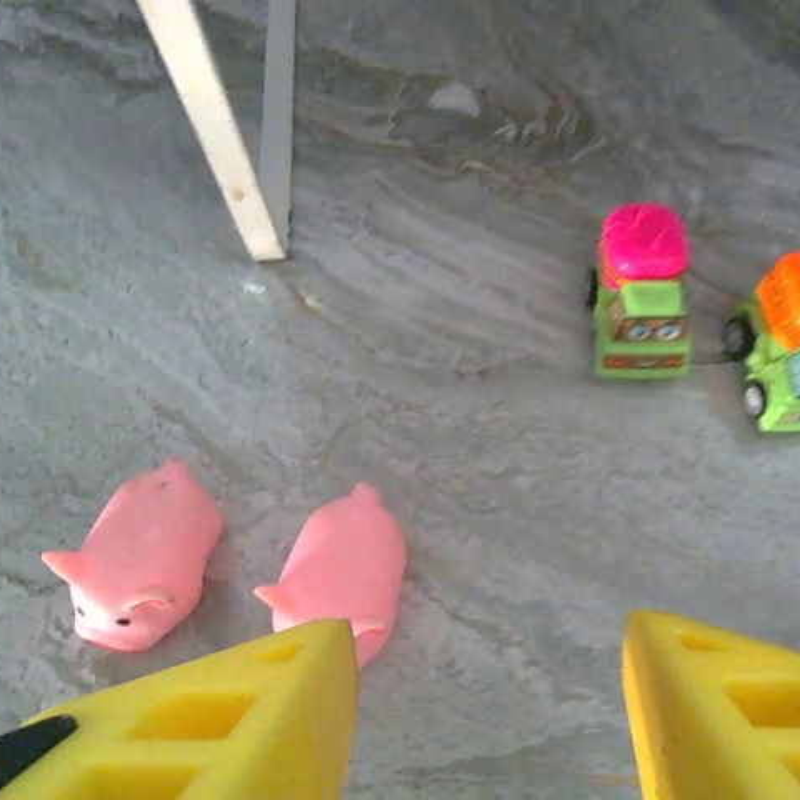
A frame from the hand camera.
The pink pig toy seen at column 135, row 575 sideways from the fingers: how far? 3 inches to the left
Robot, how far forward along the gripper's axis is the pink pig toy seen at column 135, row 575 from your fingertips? Roughly 2 inches
